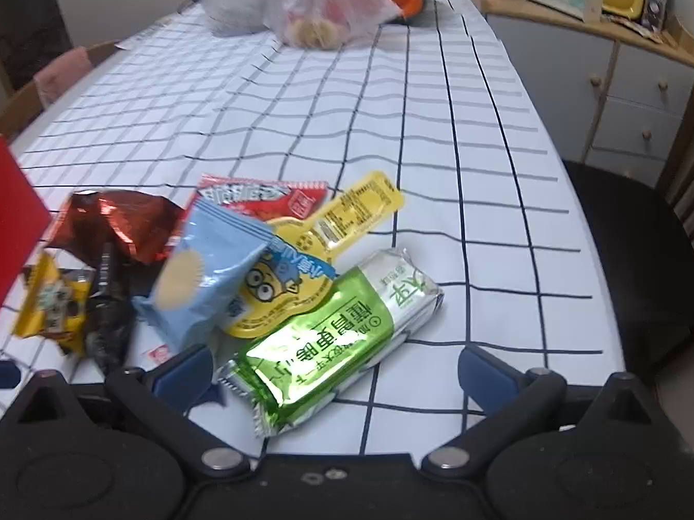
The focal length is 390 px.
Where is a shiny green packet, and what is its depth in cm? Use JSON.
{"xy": [292, 371], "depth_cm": 17.5}
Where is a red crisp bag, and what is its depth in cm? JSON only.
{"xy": [261, 199], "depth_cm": 24.6}
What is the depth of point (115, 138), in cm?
39.1
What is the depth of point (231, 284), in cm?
18.1
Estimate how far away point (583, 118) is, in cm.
67.2
